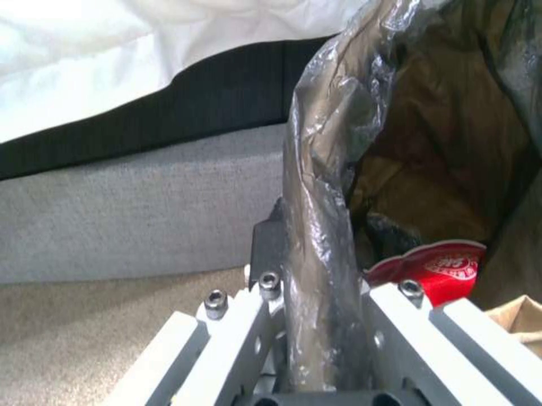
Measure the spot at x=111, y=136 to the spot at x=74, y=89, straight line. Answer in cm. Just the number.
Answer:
9.1
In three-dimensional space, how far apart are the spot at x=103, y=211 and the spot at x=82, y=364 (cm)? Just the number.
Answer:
16.6
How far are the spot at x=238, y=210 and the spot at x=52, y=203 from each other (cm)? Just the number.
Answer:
24.9
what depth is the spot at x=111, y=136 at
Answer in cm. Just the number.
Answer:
33.7
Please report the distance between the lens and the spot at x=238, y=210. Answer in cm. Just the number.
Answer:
41.6
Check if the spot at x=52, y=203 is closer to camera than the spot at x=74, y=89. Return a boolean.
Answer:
False
